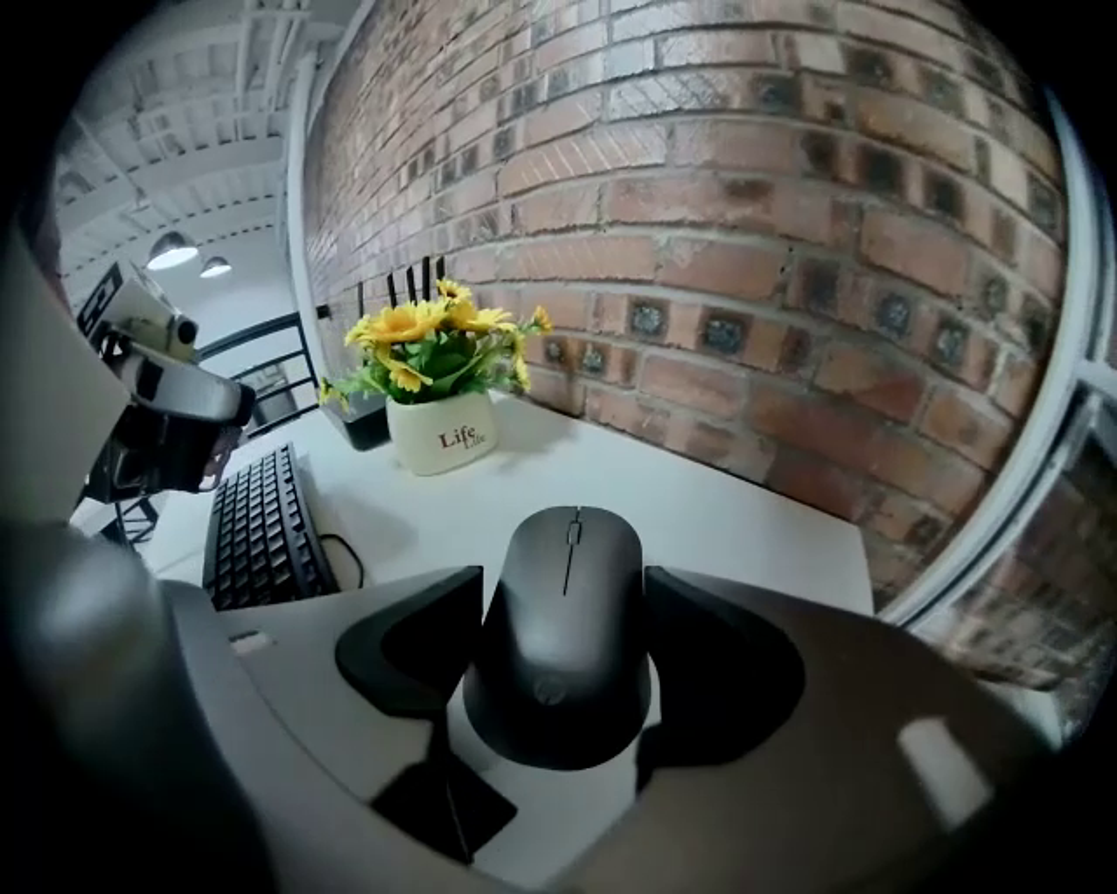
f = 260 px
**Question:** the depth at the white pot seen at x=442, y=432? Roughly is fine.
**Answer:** 25 cm

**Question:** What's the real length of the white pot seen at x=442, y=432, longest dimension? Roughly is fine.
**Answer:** 11 cm

